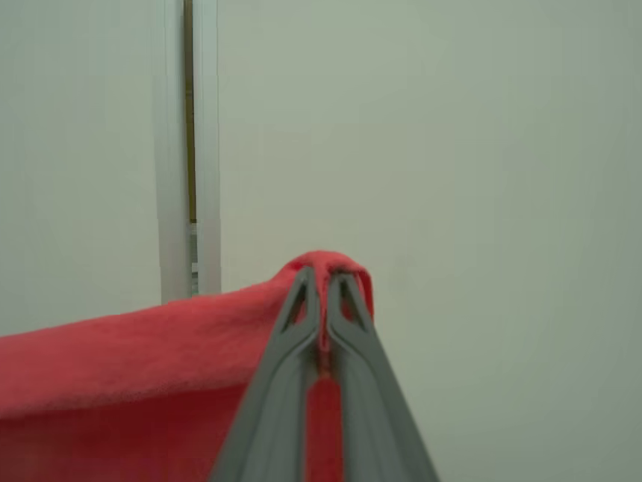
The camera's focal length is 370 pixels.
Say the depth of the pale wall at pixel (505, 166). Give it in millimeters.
~466 millimeters
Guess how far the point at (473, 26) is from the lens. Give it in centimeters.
~45.0 centimeters
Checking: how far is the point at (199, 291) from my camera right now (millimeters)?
~481 millimeters
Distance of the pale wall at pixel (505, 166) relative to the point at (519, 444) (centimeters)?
~37.2 centimeters
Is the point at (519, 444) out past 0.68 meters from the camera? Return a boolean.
false
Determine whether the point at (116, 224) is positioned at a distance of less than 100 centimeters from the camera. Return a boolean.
true
